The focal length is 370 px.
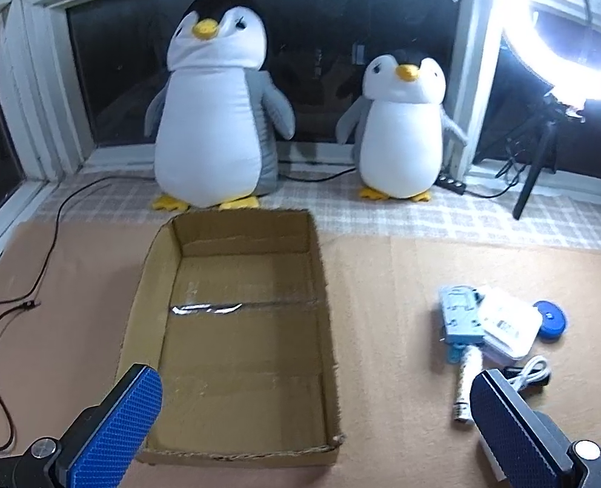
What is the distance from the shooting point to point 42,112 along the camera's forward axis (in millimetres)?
521

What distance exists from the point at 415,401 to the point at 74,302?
0.394 m

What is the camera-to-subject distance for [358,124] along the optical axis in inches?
19.59

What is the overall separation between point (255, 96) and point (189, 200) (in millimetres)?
167

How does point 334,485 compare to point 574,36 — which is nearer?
point 334,485

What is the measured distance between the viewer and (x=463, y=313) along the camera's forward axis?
337 mm

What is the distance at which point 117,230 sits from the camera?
0.484 m

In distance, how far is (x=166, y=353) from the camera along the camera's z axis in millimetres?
337

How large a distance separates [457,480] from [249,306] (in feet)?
0.857

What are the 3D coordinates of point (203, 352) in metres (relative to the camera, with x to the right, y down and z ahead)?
(-0.094, 0.103, 0.338)

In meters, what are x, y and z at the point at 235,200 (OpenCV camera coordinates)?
(-0.091, -0.061, 0.518)

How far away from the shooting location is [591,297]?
0.380 m

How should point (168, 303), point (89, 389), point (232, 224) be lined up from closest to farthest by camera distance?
point (89, 389)
point (168, 303)
point (232, 224)

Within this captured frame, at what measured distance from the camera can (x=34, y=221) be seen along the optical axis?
50.6 centimetres

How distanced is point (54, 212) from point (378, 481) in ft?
1.989

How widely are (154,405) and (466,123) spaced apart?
0.556 m

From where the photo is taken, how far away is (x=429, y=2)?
43.7 cm

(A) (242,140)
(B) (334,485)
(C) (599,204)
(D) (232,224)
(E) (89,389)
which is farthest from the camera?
(C) (599,204)

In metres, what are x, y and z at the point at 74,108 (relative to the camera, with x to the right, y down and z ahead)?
(-0.417, -0.253, 0.563)

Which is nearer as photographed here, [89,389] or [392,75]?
[89,389]

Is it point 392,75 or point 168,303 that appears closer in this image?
point 168,303

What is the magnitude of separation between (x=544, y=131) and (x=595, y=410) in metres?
0.392

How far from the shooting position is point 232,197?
1.666 ft
